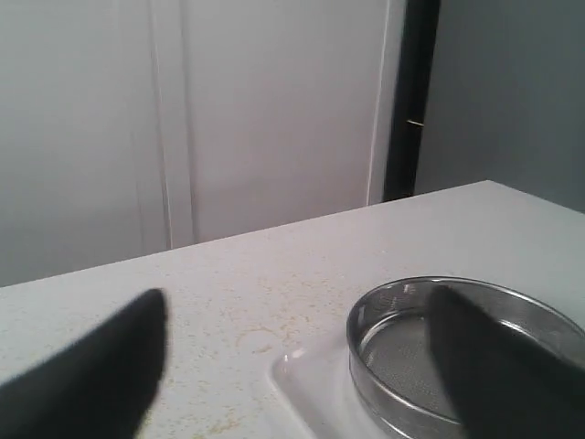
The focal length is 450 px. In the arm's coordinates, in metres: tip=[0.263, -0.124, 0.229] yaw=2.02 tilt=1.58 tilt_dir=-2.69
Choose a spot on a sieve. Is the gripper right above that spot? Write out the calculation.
Sieve: pixel (395, 377)
Going straight down, the gripper lands: below the image
Error right in the image ≈ 0.100 m
Error up in the image ≈ 0.227 m
Image right, in the arm's axes = (cos(yaw), sin(yaw)) = (cos(2.02), sin(2.02)) = (-0.434, 0.901)
Image up, in the arm's axes = (-sin(yaw), cos(yaw)) = (-0.901, -0.434)
Move = error right × image right + error up × image up = 0.100 × (-0.434, 0.901) + 0.227 × (-0.901, -0.434) = (-0.248, -0.008) m
New position = tip + move = (0.263, -0.124) + (-0.248, -0.008) = (0.015, -0.132) m
Length of the move = √((-0.248)² + (-0.008)²) = 0.248 m
Lined up (within 0.02 m)? 0.248 ≥ 0.02, so no
